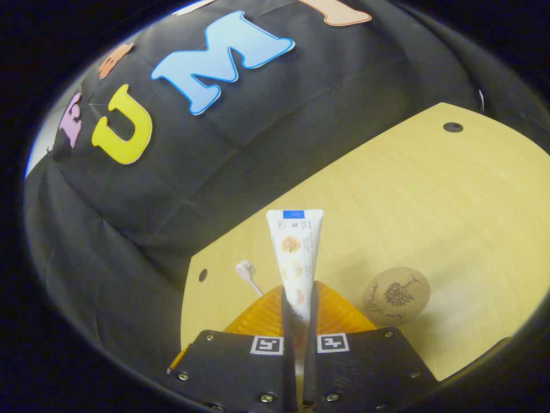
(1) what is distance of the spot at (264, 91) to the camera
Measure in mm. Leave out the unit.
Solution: 386
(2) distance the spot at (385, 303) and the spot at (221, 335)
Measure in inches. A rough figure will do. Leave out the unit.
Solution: 9
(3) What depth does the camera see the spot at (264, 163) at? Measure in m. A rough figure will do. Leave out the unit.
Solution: 0.53
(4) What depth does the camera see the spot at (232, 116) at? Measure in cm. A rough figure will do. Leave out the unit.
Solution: 43
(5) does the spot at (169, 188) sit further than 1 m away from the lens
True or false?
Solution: false
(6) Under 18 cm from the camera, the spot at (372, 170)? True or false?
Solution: false
